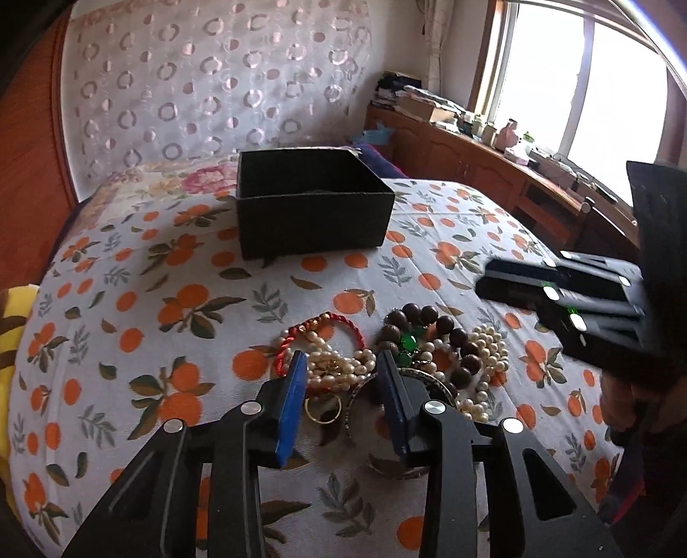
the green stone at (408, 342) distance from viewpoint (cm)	17
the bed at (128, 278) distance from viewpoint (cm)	17
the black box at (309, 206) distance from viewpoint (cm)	19
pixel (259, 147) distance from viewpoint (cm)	179
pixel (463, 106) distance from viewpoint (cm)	150
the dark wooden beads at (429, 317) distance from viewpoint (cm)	18
